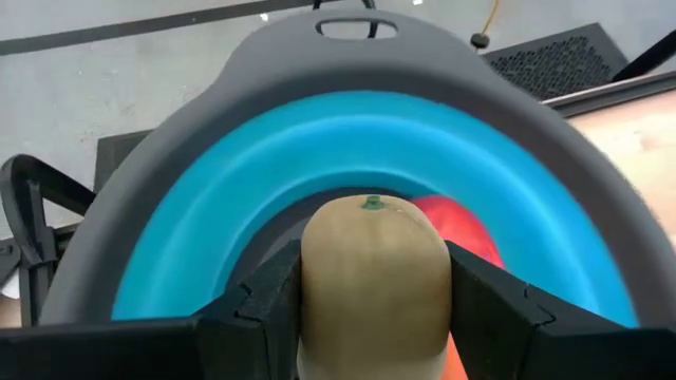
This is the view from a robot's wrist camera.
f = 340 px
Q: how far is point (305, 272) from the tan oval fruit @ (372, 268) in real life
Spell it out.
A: Two centimetres
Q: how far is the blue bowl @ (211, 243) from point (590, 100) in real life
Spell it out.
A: Forty-six centimetres
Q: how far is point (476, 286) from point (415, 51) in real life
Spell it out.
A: Nine centimetres
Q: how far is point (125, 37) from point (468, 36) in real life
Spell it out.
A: One hundred forty-nine centimetres
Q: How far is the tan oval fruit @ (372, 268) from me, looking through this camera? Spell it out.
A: Eight centimetres
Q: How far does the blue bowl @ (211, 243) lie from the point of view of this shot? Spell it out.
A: Thirteen centimetres
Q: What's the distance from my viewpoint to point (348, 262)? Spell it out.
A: Nine centimetres
